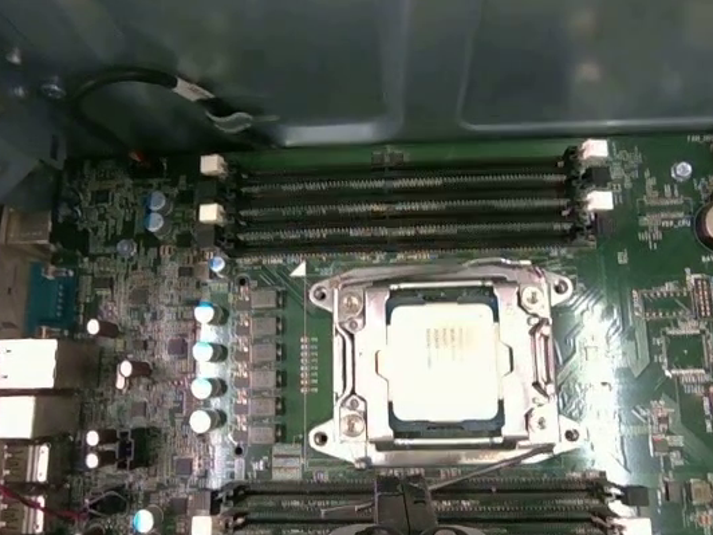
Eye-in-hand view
> Of the surface at (629, 504) and the surface at (240, 176), which lies nearer to the camera?
The surface at (629, 504).
> Find the real distance, not the image one, between the cpu cover at (361, 366) and the surface at (544, 185).
10.2 cm.
> From the camera's point of view, is the surface at (621, 263) more than 50 cm away? Write 1 for yes and 0 for no.
0
